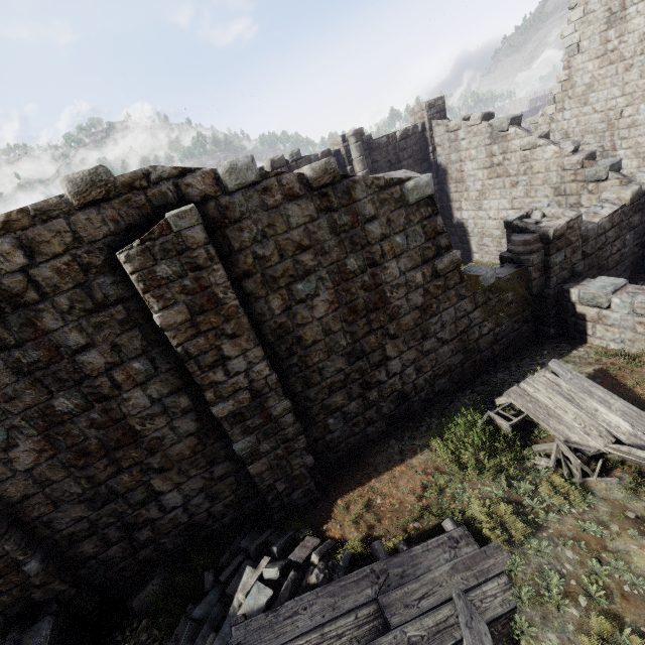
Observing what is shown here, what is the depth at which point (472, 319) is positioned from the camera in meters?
8.74

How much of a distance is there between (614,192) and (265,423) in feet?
41.2

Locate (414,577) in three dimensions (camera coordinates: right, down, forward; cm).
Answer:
(140, 389, 491)

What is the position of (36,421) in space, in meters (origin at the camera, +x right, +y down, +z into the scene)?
(-4.64, 1.61, 5.24)

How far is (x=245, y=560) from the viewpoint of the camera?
6328 mm

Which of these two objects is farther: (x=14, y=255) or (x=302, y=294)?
(x=302, y=294)

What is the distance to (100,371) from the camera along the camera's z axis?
540 centimetres

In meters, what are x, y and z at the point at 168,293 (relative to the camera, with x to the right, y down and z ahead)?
(-2.45, -0.46, 5.13)

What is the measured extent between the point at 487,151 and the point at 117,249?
51.6ft

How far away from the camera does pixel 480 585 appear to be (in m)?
4.93

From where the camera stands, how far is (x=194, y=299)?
209 inches

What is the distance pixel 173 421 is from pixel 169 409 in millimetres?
277

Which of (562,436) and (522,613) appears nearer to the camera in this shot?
(522,613)

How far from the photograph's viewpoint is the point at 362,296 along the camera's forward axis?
7113mm

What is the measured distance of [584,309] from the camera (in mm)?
8906

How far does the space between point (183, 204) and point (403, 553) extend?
6.65 meters

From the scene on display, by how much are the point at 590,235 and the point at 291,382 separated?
394 inches

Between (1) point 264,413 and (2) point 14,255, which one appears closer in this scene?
(2) point 14,255

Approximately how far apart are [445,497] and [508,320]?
541 centimetres

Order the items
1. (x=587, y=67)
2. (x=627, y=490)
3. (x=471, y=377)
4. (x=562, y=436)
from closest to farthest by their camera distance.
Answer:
(x=627, y=490) → (x=562, y=436) → (x=471, y=377) → (x=587, y=67)

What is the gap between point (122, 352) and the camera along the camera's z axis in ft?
17.9

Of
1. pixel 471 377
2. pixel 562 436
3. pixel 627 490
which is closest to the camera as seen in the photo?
pixel 627 490

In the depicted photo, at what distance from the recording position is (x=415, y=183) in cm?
680
